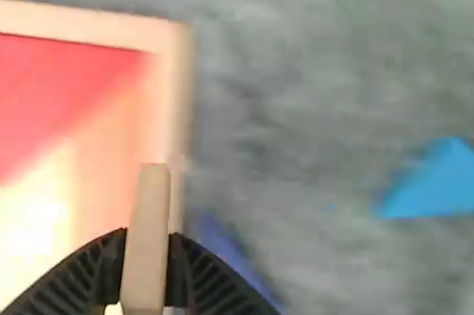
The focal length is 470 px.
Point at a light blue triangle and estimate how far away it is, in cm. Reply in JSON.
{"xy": [445, 183], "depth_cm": 15.1}
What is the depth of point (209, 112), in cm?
15.7
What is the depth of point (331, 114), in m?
0.155
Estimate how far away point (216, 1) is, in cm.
14.9
